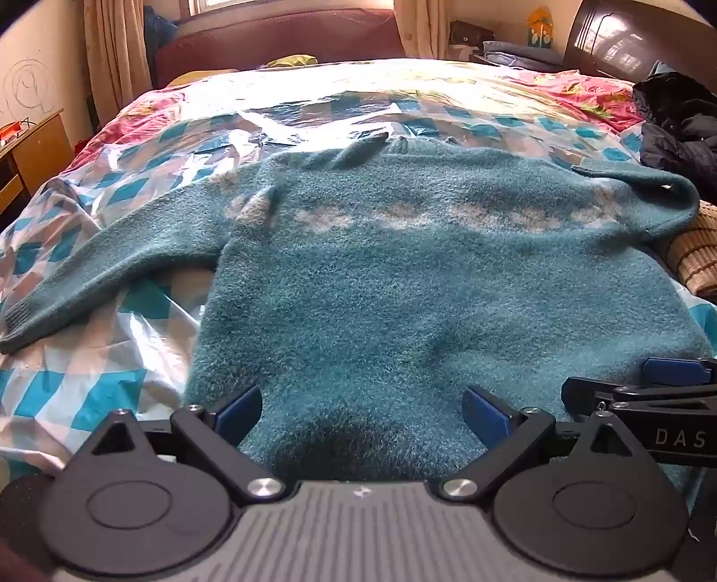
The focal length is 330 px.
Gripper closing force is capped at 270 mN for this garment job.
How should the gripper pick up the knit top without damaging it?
Pinch a fold of the fabric gently and lift slowly so the knit doesn't snag or stretch.
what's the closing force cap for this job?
The closing force is capped at 270 mN.
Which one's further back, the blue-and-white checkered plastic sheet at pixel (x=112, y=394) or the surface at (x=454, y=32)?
the surface at (x=454, y=32)
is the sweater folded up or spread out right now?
Spread out, mostly flat
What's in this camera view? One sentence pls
A fuzzy garment is laid out on a bed covered with a shiny checkered sheet, with gripper parts in the foreground and clothes and furniture around the bed.
